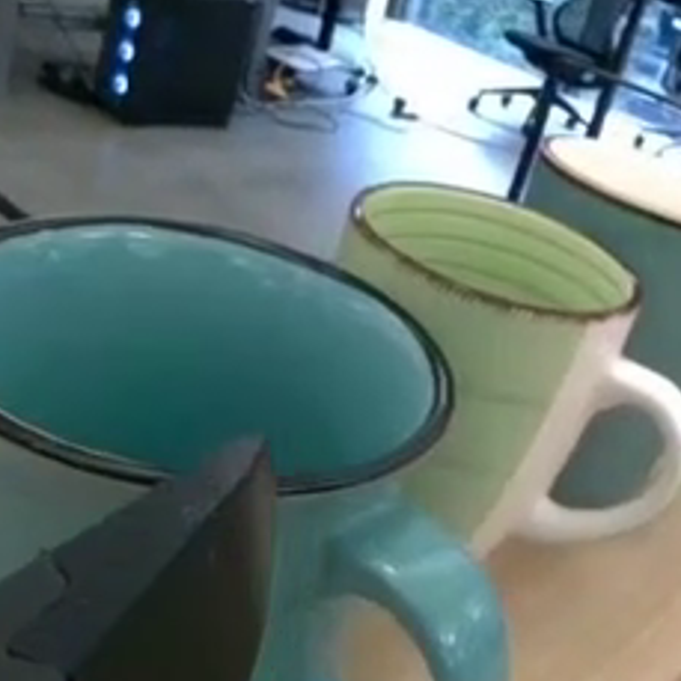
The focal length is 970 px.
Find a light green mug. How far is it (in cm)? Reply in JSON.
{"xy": [545, 352], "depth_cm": 25.2}
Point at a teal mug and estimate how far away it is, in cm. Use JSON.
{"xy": [123, 340], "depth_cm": 23.1}
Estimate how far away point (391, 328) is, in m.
0.229
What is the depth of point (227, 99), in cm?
373.6
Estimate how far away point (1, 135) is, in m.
2.999
